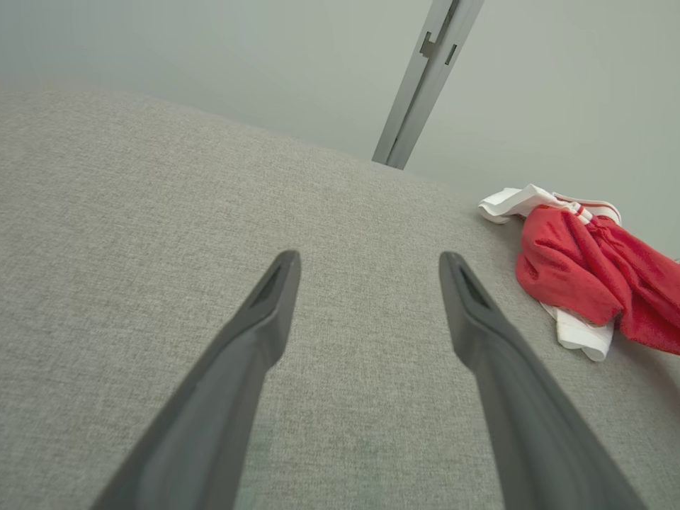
distance camera the surface at <226, 382>
I need it in cm. Answer: 6.8
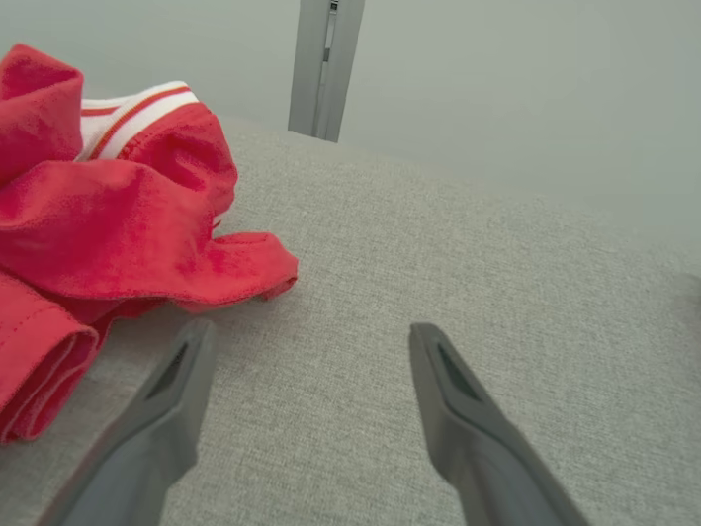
distance camera the surface at <692, 21>
I need it in cm. Answer: 57.0
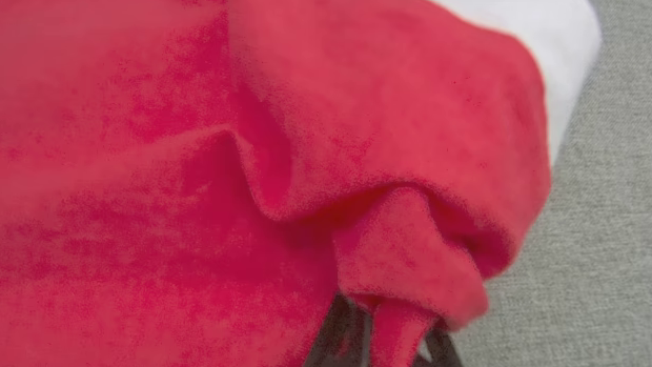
distance camera the surface at <195, 53>
I need it in cm. Answer: 12.4
